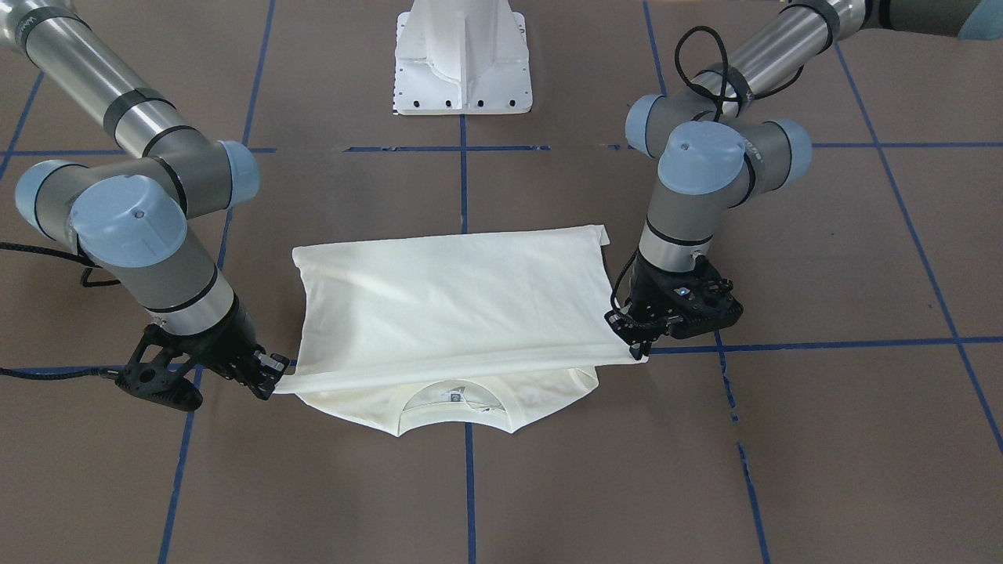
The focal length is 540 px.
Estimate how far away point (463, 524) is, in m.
0.735
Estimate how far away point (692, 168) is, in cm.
52.0
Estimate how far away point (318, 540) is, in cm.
72.2
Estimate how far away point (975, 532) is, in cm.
75.4
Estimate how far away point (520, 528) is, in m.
0.732
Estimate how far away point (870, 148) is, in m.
1.049
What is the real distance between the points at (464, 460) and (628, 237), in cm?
45.9
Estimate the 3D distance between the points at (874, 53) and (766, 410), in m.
0.848
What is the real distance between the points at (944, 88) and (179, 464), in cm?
156.5
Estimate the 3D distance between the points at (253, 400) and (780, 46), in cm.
87.1
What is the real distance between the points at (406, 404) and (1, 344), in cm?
61.5
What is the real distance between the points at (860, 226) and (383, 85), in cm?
92.5
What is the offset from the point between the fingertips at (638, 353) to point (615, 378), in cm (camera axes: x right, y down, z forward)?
-1.8, 4.7, 7.0
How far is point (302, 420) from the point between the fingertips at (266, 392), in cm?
9.3
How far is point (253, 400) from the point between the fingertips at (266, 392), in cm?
10.0
